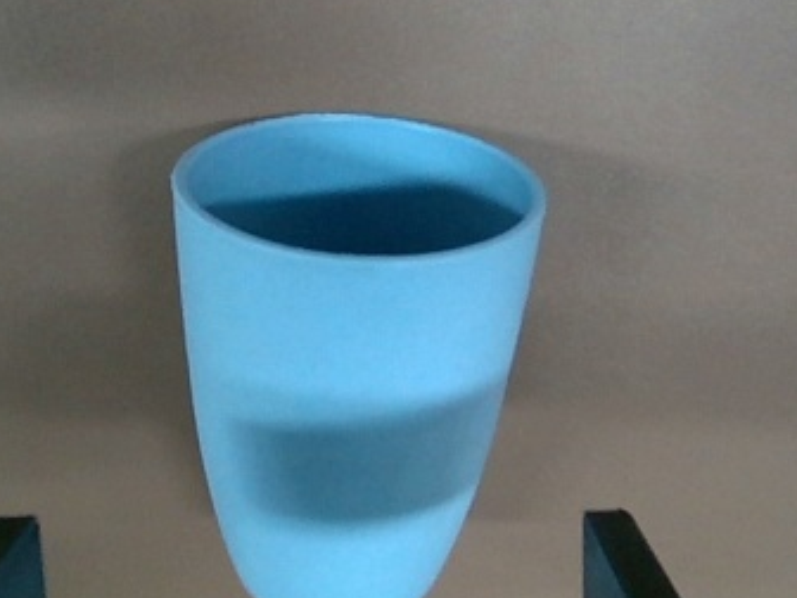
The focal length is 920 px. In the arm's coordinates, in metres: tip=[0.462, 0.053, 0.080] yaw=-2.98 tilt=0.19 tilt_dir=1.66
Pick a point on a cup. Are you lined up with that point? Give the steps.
Cup: pixel (309, 433)
Where the gripper would land: (324, 445)
Gap right in the picture ≈ -0.003 m
Gap up in the picture ≈ 0.002 m
Picture right, in the arm's axes = (cos(yaw), sin(yaw)) = (cos(-2.98), sin(-2.98)) = (-0.987, -0.161)
Picture up, in the arm's axes = (-sin(yaw), cos(yaw)) = (0.161, -0.987)
Move = gap right × picture right + gap up × picture up = -0.003 × (-0.987, -0.161) + 0.002 × (0.161, -0.987) = (0.003, -0.001) m
Goal = tip + move = (0.462, 0.053) + (0.003, -0.001) = (0.465, 0.052) m
Length of the move = √(0.003² + (-0.001)²) = 0.003 m
Lined up (within 0.02 m)? 0.003 < 0.02, so yes
